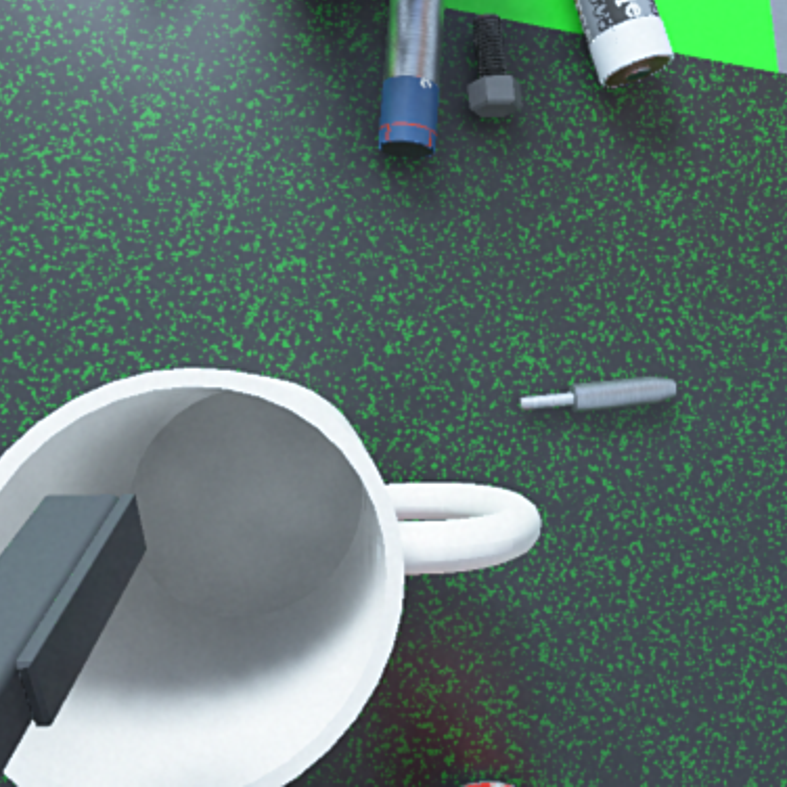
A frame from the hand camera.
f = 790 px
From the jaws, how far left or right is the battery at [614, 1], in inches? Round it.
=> right by 2 inches
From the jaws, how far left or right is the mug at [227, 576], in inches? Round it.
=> left by 3 inches
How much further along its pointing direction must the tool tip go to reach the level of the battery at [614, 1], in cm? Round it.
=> 18 centimeters
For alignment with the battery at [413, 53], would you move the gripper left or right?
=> left
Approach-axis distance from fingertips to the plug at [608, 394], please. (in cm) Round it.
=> 13 centimeters
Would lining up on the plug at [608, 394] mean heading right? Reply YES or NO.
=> YES
